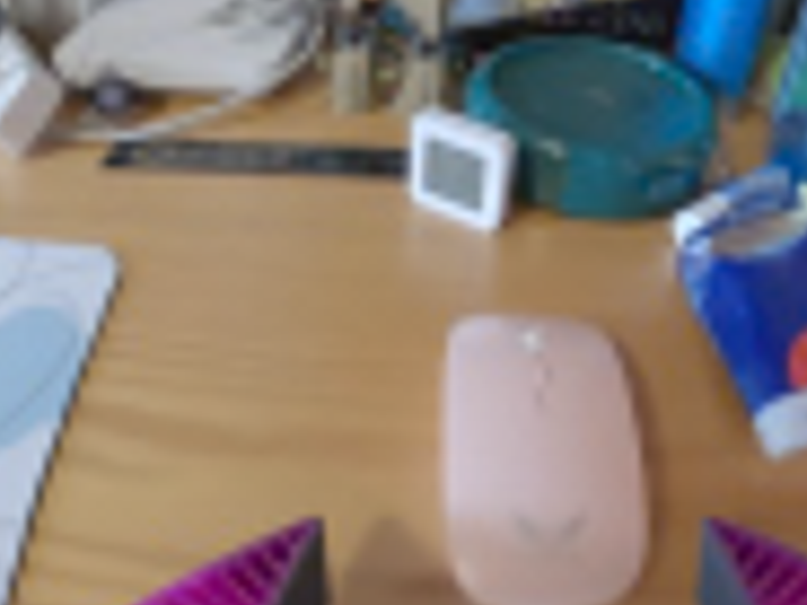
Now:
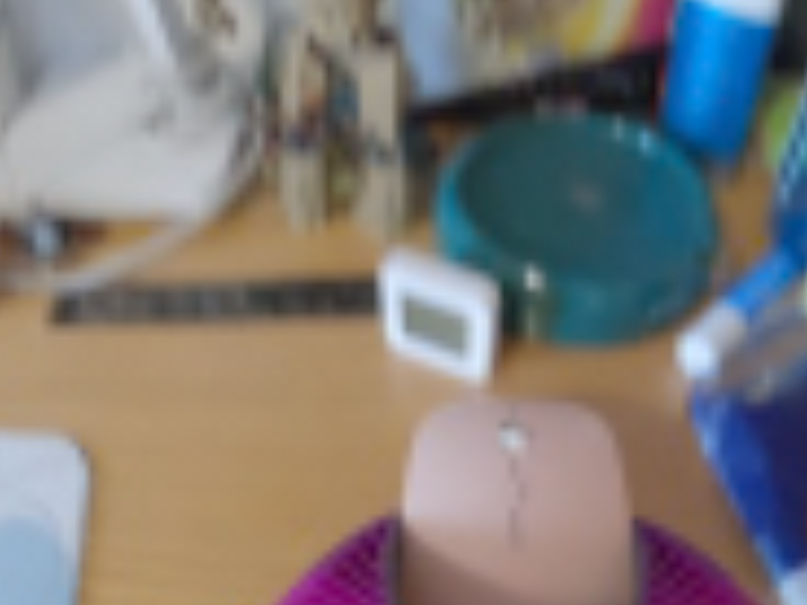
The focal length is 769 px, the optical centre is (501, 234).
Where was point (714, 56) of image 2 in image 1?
out of view
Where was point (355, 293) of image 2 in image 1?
[387, 160]
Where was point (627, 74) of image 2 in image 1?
[646, 16]
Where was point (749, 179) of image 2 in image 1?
[753, 117]
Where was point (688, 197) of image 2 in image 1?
[692, 104]
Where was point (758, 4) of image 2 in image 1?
out of view
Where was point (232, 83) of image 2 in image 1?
out of view
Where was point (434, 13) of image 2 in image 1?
out of view
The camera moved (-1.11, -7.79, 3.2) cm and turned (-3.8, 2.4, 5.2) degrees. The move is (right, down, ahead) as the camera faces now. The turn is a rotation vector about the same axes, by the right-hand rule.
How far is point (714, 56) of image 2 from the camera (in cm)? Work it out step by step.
Match in image 1: out of view, so can't triangulate
Estimated depth ~ 34.2 cm
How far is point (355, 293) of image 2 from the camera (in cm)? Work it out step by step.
Match in image 1: (387, 160)
Lens distortion: small
Without the rotation = (387, 160) rotated by (3.8, -2.4, -5.2) degrees = (344, 120)
Disparity in y = 120 - 293 = -173 px
Pixels from centre = 120 - 234 = -114 px
Depth = (focal length * move down - pixels from centre * move ahead) / disparity = (769 * (-7.79) - (-114) * 3.2) / (-173) = (-5990.51 - (-364.8)) / (-173) = -5625.71 / (-173) = 32.5 cm
